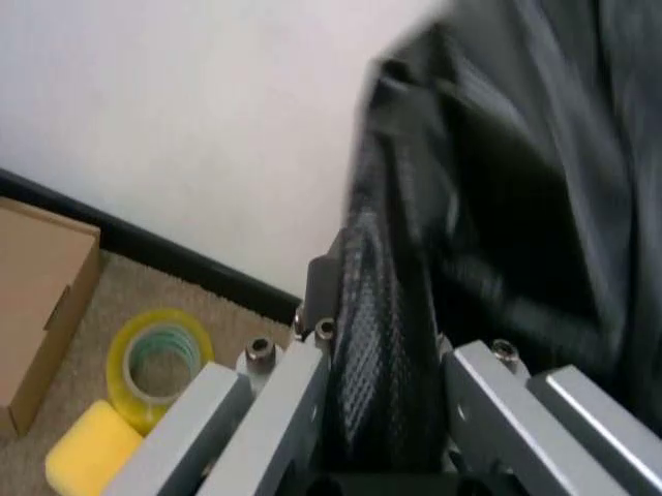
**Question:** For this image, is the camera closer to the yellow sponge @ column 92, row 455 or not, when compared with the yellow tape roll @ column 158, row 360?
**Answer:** yes

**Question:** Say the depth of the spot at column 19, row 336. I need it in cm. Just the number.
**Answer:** 36.2

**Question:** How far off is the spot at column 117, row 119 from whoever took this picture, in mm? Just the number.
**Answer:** 463

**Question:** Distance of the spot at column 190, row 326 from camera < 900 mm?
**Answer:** yes

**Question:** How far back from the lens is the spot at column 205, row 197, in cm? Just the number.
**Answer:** 51.8

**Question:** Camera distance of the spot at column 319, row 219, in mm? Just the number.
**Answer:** 527

